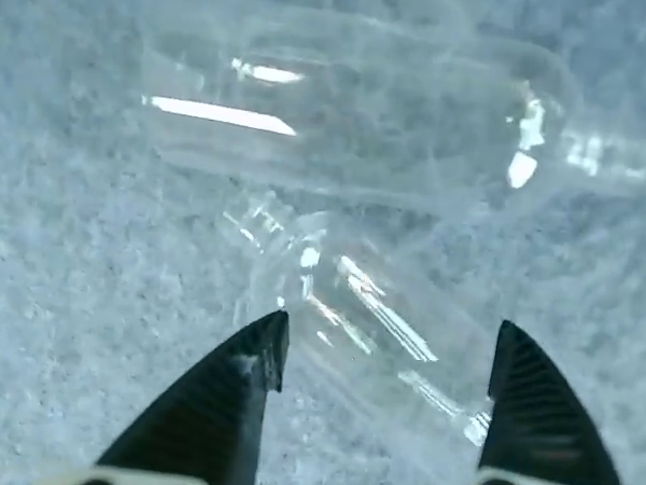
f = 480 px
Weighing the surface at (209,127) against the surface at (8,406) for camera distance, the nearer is the surface at (209,127).
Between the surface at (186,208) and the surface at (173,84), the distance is 1.5 inches.
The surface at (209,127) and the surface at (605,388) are 5.7 inches apart.
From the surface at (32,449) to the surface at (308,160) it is 6.7 inches.
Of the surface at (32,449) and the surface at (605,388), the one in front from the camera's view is the surface at (605,388).
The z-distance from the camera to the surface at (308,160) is 5.6 inches.
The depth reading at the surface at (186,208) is 6.1 inches.
